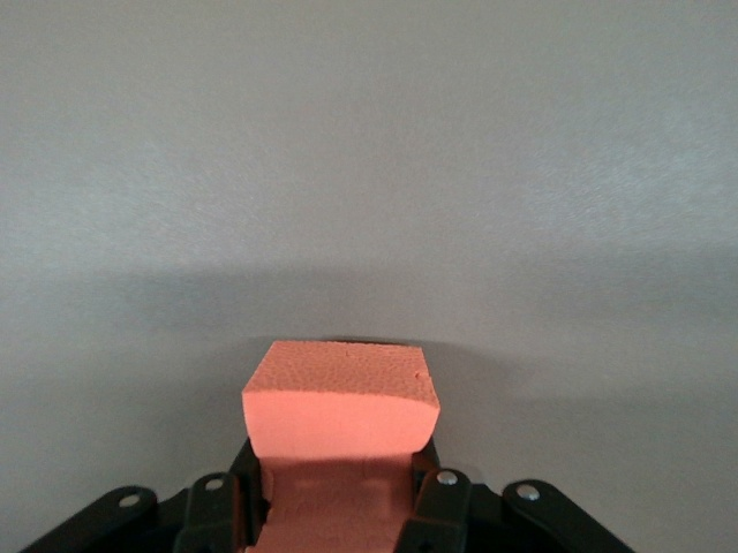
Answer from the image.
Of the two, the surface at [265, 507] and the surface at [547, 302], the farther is the surface at [547, 302].
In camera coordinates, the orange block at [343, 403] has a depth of 12.2 cm.
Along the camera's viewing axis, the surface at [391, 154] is 16.7 cm out.
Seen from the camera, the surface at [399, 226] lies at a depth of 17.0 cm.
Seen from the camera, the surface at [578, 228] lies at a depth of 16.5 cm.
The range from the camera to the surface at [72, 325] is 18.2 cm.
